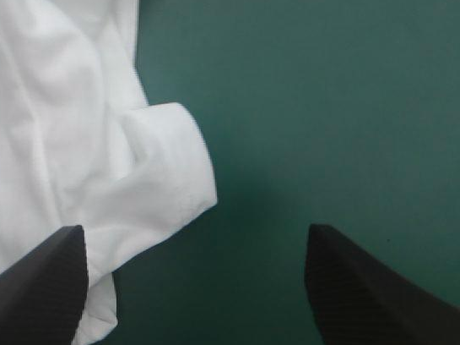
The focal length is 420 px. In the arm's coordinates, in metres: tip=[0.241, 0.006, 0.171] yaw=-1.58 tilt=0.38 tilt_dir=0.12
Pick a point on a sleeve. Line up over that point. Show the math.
Sleeve: pixel (164, 165)
Where the gripper would land: (199, 215)
Offset right in the picture ≈ -0.015 m
Offset up in the picture ≈ 0.024 m
Picture right, in the arm's axes = (cos(yaw), sin(yaw)) = (cos(-1.58), sin(-1.58)) = (-0.009, -1.000)
Picture up, in the arm's axes = (-sin(yaw), cos(yaw)) = (1.000, -0.009)
Move = offset right × picture right + offset up × picture up = -0.015 × (-0.009, -1.000) + 0.024 × (1.000, -0.009) = (0.024, 0.015) m
Target = tip + move = (0.241, 0.006) + (0.024, 0.015) = (0.265, 0.021) m
Length of the move = √(0.024² + 0.015²) = 0.028 m
Lined up before moving (within 0.02 m)? 0.028 ≥ 0.02, so no
